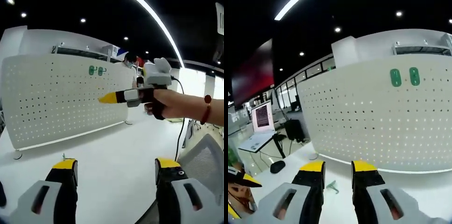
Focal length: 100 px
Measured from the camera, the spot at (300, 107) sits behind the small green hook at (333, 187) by 2.431 meters.
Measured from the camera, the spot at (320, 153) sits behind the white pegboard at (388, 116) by 0.226 meters.
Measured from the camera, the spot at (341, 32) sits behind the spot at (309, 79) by 1.929 meters.
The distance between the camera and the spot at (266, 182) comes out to 0.265 meters.
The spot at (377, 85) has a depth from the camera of 0.236 meters.
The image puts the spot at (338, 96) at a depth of 0.313 meters.
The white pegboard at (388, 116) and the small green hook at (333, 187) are 0.287 meters apart.
